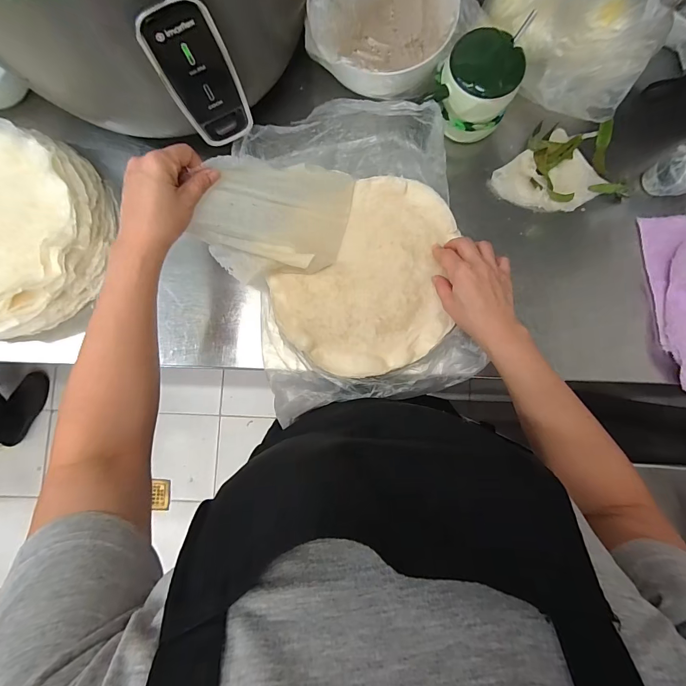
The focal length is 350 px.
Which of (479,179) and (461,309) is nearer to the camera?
(461,309)

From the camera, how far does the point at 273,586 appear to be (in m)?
0.178

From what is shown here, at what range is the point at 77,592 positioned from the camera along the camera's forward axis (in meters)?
0.201

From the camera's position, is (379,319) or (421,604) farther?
(379,319)

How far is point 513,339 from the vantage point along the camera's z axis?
0.365 metres

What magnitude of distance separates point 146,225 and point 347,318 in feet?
0.774

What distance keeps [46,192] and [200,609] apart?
0.506m

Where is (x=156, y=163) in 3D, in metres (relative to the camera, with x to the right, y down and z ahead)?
(-0.173, -0.169, 0.328)

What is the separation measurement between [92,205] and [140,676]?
49.0 centimetres

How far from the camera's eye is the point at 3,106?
1.589 feet

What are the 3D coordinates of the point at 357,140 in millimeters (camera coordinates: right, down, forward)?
(20, -273, 459)

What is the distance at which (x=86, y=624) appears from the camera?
0.619 feet

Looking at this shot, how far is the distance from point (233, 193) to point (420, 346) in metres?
0.285

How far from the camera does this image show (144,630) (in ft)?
0.565

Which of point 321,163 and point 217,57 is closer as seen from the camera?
point 217,57

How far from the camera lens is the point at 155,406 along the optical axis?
0.350 metres

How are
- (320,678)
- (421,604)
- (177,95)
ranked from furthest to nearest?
1. (177,95)
2. (421,604)
3. (320,678)

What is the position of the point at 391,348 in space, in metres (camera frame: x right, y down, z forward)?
(0.064, 0.005, 0.446)

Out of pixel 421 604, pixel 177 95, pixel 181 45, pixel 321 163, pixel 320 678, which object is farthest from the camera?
pixel 321 163

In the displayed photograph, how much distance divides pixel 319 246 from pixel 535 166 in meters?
0.313

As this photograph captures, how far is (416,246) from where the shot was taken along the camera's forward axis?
17.88 inches

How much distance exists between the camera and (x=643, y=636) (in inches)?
6.35

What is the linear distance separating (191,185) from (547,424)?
0.434 meters
